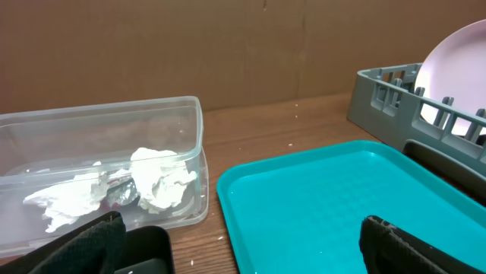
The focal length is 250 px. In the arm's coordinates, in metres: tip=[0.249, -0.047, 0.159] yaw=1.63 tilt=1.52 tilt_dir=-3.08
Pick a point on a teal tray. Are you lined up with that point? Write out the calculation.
Teal tray: pixel (299, 198)
Spot straight below the gripper: below the image
Offset right in the image: about 0.072 m
Offset up in the image: about 0.189 m
Image right, in the arm's axes = (cos(yaw), sin(yaw)) = (cos(1.63), sin(1.63)) = (-0.059, 0.998)
Image up, in the arm's axes = (-sin(yaw), cos(yaw)) = (-0.998, -0.059)
Move = offset right * image right + offset up * image up = 0.072 * (-0.059, 0.998) + 0.189 * (-0.998, -0.059) = (-0.193, 0.061) m
New position = tip + move = (0.249, -0.047) + (-0.193, 0.061) = (0.056, 0.014) m
Distance to move = sqrt((-0.193)^2 + 0.061^2) = 0.202 m
Lined up (within 0.02 m)? 0.202 >= 0.02, so no
